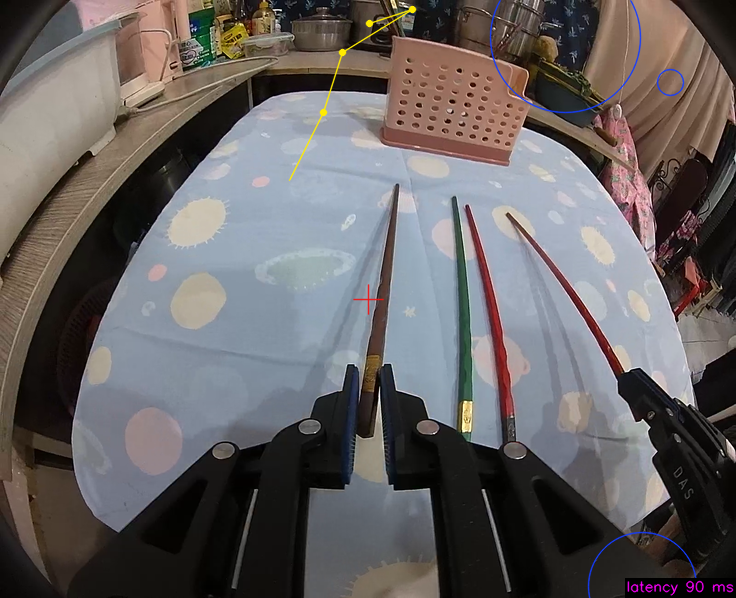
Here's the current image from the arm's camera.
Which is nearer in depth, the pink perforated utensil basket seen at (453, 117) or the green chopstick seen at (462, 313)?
the green chopstick

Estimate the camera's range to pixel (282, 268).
0.204 meters

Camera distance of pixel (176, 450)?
0.126 meters

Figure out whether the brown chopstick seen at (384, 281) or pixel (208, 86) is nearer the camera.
the brown chopstick seen at (384, 281)

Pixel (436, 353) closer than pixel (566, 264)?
yes

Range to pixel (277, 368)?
0.164 meters

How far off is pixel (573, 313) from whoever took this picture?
0.208 meters

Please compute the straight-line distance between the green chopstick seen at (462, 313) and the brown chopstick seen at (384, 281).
0.063 meters

